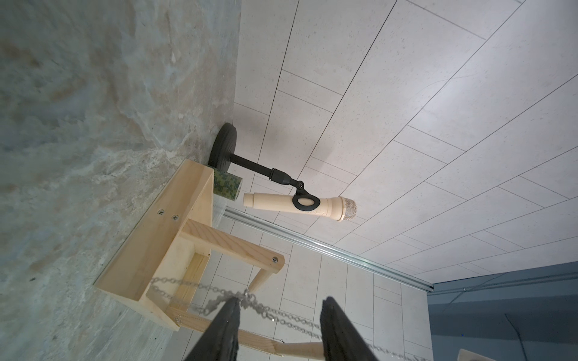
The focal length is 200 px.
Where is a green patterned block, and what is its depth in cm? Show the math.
Location: (227, 182)
Endpoints: (221, 196), (228, 173)
Size in the image = sqrt((228 - 221)^2 + (196 - 173)^2) = 24 px
Actual size: about 3.6 cm
Distance = focal length * actual size / size in the image = 200 * 3.6 / 24 = 30.0 cm
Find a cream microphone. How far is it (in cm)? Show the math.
Location: (338, 208)
Endpoints: (243, 204), (356, 209)
Size in the image = sqrt((356 - 243)^2 + (209 - 204)^2) = 113 px
Actual size: about 22.5 cm
Distance = focal length * actual size / size in the image = 200 * 22.5 / 113 = 39.8 cm
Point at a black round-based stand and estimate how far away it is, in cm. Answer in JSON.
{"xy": [225, 142], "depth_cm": 34.8}
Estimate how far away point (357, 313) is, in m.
0.781
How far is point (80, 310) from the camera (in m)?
0.154
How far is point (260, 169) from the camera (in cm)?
40.1
